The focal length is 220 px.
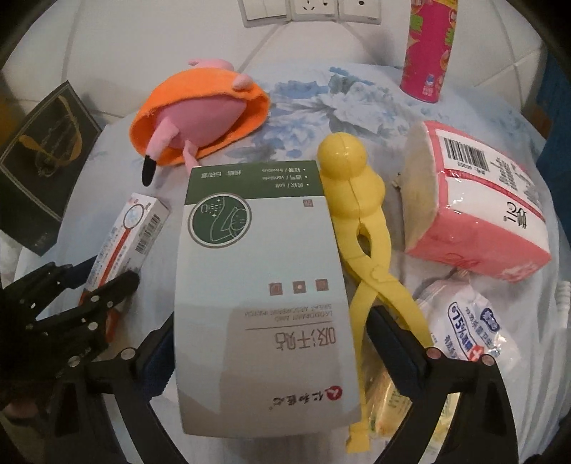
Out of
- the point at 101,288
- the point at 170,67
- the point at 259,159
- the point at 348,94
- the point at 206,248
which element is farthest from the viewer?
the point at 170,67

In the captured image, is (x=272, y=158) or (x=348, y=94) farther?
(x=348, y=94)

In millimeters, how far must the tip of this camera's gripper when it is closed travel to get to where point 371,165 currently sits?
136

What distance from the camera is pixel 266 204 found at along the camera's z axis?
0.105 m

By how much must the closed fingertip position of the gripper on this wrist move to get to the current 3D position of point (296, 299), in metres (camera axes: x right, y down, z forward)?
(0.005, -0.014, -0.043)

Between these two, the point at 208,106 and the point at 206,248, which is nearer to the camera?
the point at 206,248

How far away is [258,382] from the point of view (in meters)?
0.071

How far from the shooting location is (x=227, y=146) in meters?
0.207

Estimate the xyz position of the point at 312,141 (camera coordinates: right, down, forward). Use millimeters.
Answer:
(31, -97, 193)

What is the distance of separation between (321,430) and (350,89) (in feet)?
1.094

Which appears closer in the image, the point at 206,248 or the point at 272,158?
the point at 206,248

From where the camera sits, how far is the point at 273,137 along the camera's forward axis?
0.202 metres

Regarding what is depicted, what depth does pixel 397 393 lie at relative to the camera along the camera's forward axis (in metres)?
0.085

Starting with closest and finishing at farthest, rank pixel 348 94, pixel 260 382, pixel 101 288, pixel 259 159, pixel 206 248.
pixel 260 382 → pixel 206 248 → pixel 101 288 → pixel 259 159 → pixel 348 94

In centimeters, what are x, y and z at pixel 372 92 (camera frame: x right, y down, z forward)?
(12.4, -20.2, 22.7)

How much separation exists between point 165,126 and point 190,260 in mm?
142

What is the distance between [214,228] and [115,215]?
0.594 ft

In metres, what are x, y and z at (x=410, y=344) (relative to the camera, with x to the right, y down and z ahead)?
(0.053, 0.041, 0.071)

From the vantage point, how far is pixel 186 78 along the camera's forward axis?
5.83 inches

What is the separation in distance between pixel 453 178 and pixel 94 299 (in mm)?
222

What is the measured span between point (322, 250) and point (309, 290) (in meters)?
0.019

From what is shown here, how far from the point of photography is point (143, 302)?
5.73 inches

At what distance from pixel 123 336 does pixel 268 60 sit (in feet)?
1.511

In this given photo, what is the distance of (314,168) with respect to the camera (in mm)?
118

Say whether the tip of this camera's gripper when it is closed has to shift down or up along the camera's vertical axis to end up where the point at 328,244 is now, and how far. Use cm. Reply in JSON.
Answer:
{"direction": "up", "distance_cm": 3.6}

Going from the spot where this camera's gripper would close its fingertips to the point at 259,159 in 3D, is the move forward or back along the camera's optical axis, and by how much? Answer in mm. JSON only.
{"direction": "forward", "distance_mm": 61}

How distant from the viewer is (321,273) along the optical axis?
0.092 m
